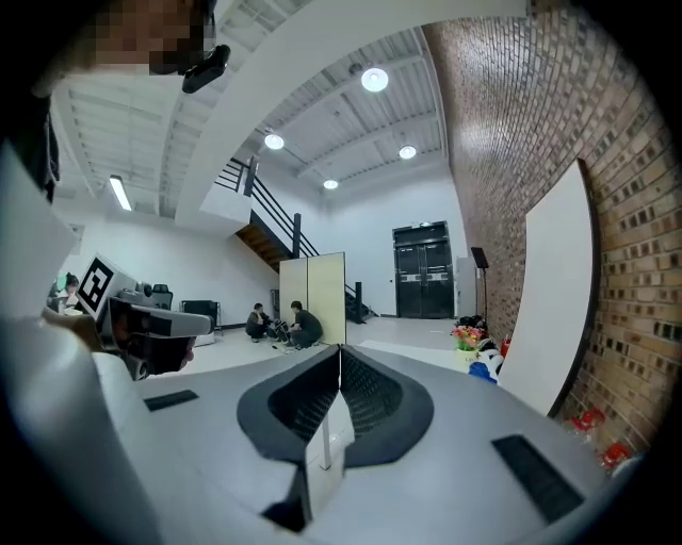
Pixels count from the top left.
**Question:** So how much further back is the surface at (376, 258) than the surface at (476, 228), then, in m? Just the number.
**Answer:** 3.03

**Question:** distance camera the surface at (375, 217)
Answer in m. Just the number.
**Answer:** 6.10

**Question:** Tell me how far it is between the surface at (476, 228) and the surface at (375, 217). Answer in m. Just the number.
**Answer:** 3.74

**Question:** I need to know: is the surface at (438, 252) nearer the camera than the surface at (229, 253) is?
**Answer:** no

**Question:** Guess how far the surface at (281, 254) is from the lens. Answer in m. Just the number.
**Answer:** 4.35

